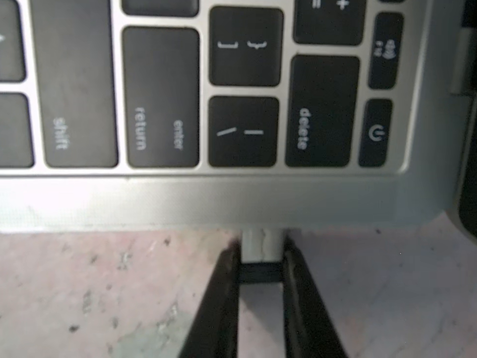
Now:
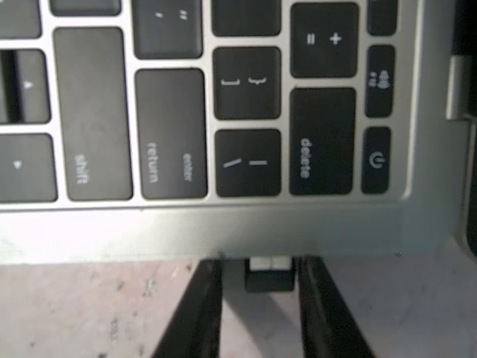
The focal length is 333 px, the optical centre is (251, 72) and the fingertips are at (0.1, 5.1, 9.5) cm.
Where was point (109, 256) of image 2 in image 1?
[91, 226]
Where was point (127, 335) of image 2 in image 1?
[100, 308]
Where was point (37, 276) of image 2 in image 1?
[3, 247]
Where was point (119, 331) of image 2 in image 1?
[92, 304]
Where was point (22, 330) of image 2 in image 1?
out of view
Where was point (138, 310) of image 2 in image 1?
[112, 284]
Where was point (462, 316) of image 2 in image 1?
[436, 291]
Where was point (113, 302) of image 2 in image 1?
[86, 275]
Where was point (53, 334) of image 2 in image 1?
[21, 306]
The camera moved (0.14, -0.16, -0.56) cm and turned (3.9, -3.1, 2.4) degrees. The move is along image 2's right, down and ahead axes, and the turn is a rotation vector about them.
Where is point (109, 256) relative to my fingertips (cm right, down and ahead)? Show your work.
In image 1: (91, 226)
Lens distortion: small
Without the rotation = (91, 226) rotated by (-3.9, 3.1, -2.4) degrees = (115, 257)
Shift in x = 115 - 109 = 6 px, too small to triangulate
Depth ≈ 9.1 cm
Right of the camera ≈ -3.9 cm
Down from the camera ≈ 4.7 cm
From the fingertips = (right, down, depth) - fingertips = (-3.9, 4.7, 9.1) - (0.1, 5.1, 9.5) = (-4.0, -0.4, -0.4) cm
Would the fingertips close on that exact spot? maybe
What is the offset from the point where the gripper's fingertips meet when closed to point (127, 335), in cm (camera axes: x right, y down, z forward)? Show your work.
In image 1: (100, 308)
Lens distortion: small
Without the rotation = (100, 308) rotated by (-3.9, 3.1, -2.4) degrees = (125, 344)
Shift in y = 344 - 335 = 9 px, too small to triangulate
Depth ≈ 10.0 cm
Right of the camera ≈ -3.8 cm
Down from the camera ≈ 7.4 cm
From the fingertips = (right, down, depth) - fingertips = (-3.8, 7.4, 10.0) - (0.1, 5.1, 9.5) = (-3.9, 2.3, 0.5) cm
Would the fingertips close on that exact spot? no
